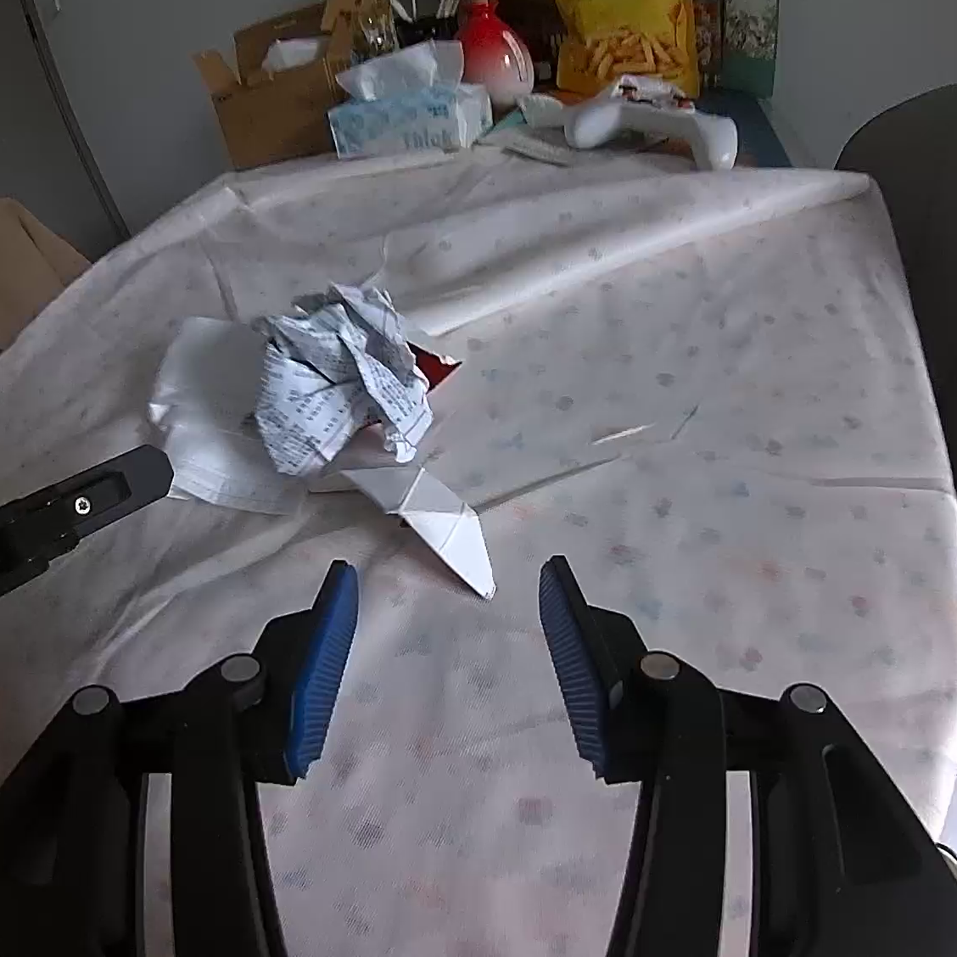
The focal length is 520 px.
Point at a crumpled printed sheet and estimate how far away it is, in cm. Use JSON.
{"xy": [344, 381], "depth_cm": 17.2}
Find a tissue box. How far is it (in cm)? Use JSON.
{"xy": [412, 118], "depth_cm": 40.6}
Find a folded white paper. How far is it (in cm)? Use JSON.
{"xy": [438, 517], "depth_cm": 16.2}
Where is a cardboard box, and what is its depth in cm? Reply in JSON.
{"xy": [277, 92], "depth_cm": 45.8}
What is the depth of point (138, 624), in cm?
17.3
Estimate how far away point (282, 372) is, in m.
0.169
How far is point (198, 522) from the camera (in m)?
0.203
